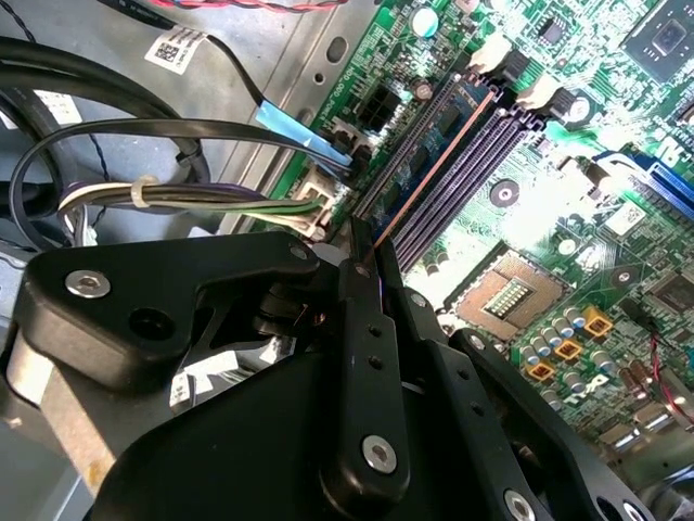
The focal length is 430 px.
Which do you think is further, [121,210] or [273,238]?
[121,210]

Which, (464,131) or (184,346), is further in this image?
(464,131)

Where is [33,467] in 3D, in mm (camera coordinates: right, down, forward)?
(-122, 81, 165)

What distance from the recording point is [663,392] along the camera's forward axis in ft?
0.751

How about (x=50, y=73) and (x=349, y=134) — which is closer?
(x=50, y=73)

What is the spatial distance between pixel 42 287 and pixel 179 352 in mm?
22

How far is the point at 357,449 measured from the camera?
6.1cm

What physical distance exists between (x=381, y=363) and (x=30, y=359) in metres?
0.059

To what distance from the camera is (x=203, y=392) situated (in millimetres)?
197

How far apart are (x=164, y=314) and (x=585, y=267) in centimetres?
18.6

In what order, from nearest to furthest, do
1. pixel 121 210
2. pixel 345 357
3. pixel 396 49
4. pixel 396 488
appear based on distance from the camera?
pixel 396 488 < pixel 345 357 < pixel 396 49 < pixel 121 210

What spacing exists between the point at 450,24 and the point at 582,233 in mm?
105

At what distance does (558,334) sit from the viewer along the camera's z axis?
0.209 metres

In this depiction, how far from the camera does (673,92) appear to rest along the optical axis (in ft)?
0.505

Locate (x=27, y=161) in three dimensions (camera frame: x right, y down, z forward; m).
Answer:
(-0.097, -0.030, 0.129)

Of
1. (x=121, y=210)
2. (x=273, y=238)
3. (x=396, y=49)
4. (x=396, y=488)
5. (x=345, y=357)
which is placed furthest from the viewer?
(x=121, y=210)

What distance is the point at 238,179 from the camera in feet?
0.602

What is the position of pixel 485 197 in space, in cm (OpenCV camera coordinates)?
(5.7, -2.6, 17.6)

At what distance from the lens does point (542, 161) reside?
0.168 m

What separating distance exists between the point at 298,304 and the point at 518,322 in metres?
0.138

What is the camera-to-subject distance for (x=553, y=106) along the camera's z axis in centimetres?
13.8

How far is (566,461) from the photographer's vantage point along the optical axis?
8.2 centimetres
